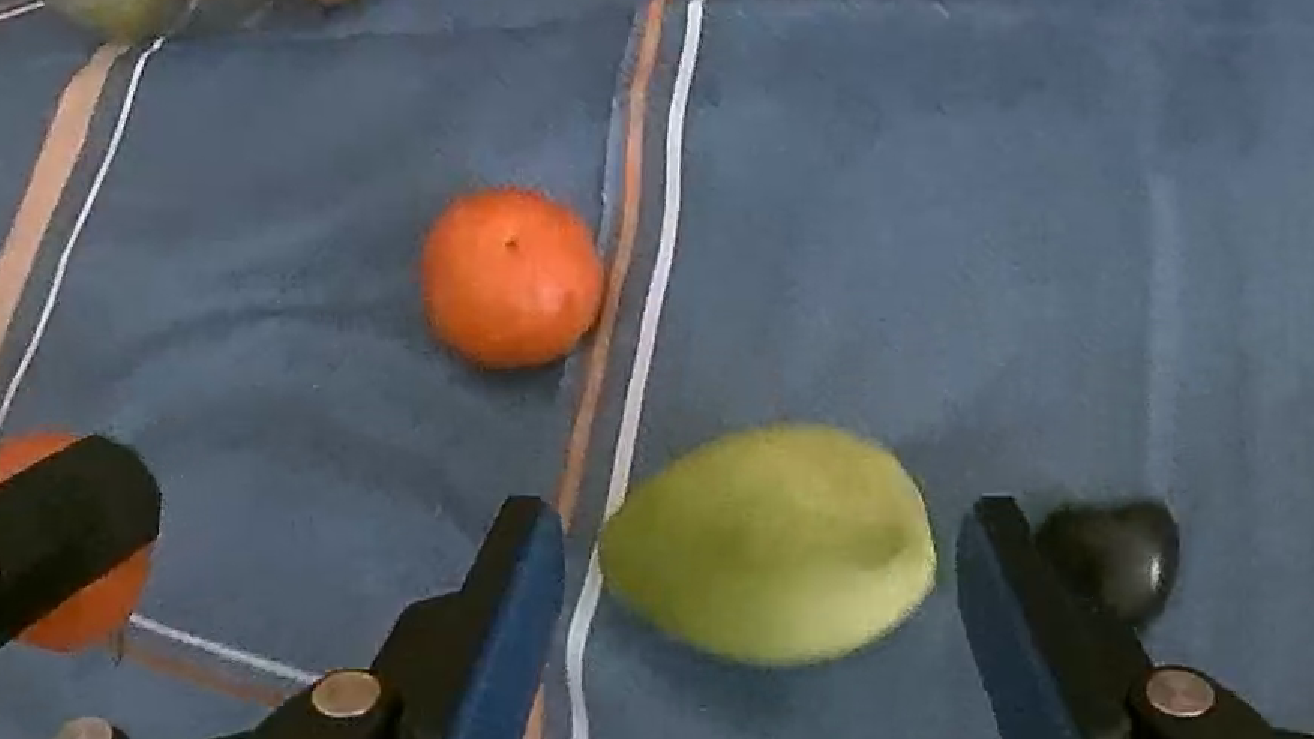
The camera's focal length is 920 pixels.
the orange fruit at (x=512, y=263) how wide
Measure in mm. A rough figure will do. The physical width of the orange fruit at (x=512, y=263) comes out to 37 millimetres.
closer to camera: the green fruit at (x=777, y=547) or the orange fruit at (x=512, y=263)? For the green fruit at (x=777, y=547) versus the orange fruit at (x=512, y=263), closer to the camera is the green fruit.
